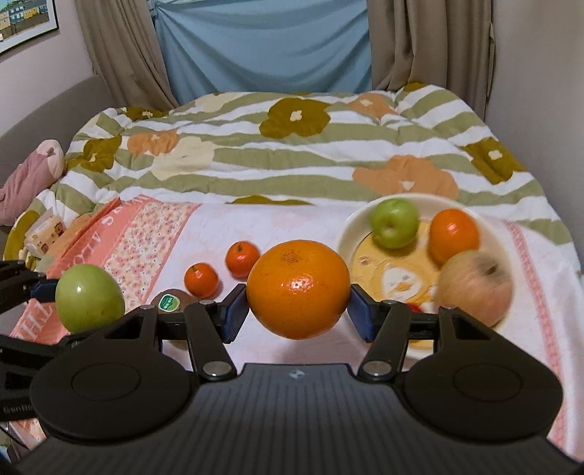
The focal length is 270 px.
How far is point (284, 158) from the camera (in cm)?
77.8
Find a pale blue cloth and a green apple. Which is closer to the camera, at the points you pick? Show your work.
Pale blue cloth: pixel (218, 45), depth ≈ 121.8 cm
Green apple: pixel (394, 220), depth ≈ 26.3 cm
Compare the depths: 26.3 < 121.8
Closer to the camera: green apple
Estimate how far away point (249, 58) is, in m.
1.267
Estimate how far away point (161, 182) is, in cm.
80.0
